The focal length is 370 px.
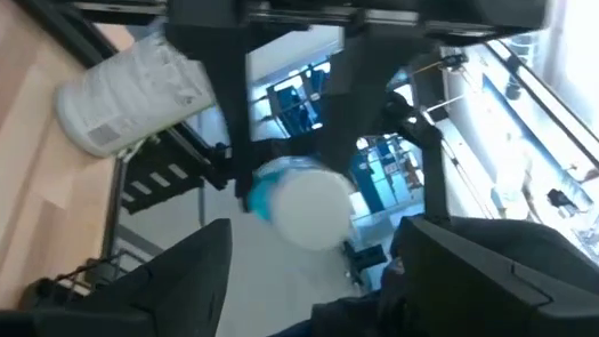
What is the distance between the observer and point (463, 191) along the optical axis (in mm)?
4862

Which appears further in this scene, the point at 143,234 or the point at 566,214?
the point at 566,214

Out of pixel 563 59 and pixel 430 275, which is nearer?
pixel 430 275

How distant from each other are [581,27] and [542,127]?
0.94m

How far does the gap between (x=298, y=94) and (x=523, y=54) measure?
241.8 centimetres

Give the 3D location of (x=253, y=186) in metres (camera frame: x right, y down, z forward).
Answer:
(-0.018, 0.007, 0.146)

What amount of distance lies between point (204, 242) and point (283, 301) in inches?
127.73

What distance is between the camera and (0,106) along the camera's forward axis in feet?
1.17

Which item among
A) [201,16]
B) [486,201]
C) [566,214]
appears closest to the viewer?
[201,16]

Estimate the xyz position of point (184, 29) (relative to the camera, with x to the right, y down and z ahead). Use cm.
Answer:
(-3.9, -4.6, 12.1)

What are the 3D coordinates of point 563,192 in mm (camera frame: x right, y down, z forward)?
(2496, 226, 3568)

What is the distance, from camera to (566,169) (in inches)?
135.20

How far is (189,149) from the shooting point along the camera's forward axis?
2.240 feet

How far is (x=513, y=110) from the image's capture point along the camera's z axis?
3.87m

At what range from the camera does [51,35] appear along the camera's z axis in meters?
0.47

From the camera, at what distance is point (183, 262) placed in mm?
74

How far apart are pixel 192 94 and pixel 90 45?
0.22 metres

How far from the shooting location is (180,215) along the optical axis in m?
2.20

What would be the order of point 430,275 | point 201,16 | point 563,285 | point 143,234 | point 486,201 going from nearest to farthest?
1. point 563,285
2. point 430,275
3. point 201,16
4. point 143,234
5. point 486,201

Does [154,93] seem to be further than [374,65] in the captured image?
Yes

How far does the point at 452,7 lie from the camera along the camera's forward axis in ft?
0.46

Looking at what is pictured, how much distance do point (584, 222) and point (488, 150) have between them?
135.1 cm

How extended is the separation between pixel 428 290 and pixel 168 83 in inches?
14.85
